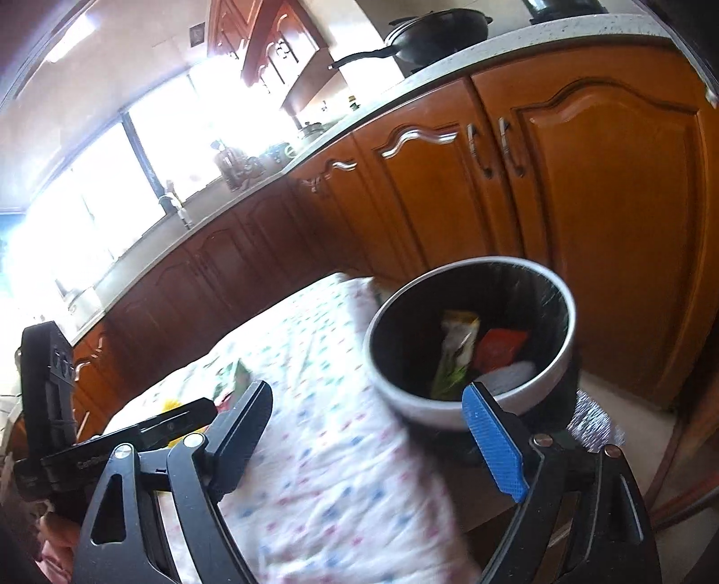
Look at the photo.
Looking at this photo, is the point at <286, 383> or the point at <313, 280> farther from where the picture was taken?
the point at <313, 280>

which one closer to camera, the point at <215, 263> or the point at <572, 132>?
the point at <572, 132>

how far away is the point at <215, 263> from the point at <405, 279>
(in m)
1.08 m

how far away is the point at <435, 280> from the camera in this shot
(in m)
0.32 m

